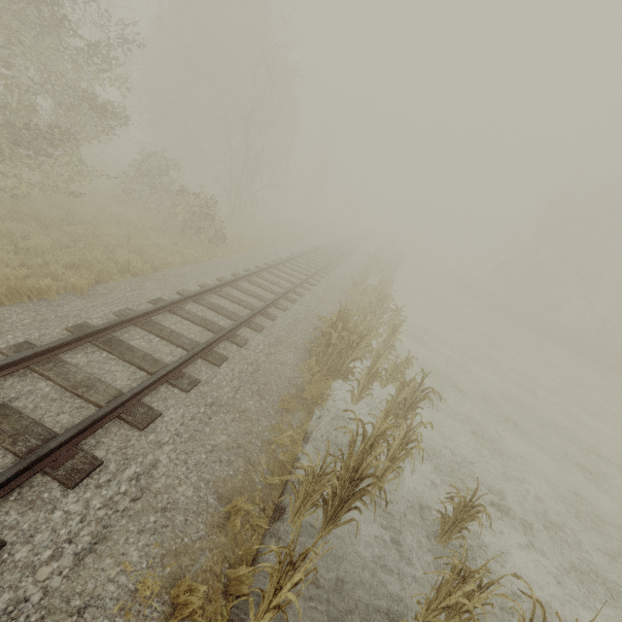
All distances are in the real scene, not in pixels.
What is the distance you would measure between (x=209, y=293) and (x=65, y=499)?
612 cm

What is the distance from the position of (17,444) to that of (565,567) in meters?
9.14

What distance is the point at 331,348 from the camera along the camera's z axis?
8.15m

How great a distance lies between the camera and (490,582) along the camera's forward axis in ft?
12.3

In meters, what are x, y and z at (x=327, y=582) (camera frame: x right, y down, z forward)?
(0.21, 3.62, 4.14)

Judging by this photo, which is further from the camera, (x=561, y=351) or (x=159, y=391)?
(x=561, y=351)

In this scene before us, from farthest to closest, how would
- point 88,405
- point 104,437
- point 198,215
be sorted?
point 198,215
point 88,405
point 104,437

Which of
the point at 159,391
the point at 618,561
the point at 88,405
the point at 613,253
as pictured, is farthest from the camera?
the point at 613,253

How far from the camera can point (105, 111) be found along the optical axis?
10.5m

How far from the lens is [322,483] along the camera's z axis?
4.39m

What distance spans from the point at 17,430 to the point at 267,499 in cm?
326

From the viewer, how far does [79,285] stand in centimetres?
673

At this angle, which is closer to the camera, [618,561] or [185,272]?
[618,561]

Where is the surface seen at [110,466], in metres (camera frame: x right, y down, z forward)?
(-2.36, 1.84, 3.66)

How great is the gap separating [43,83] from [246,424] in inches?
484

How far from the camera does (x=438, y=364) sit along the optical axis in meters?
13.2

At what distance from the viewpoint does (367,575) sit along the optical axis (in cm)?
442

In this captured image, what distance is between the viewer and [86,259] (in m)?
8.88

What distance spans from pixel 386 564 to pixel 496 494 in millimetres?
3933

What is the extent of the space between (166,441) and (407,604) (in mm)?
4008

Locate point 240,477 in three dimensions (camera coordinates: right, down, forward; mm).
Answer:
(-1000, 2366, 4414)

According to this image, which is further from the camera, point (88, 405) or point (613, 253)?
point (613, 253)

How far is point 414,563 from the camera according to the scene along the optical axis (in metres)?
4.86
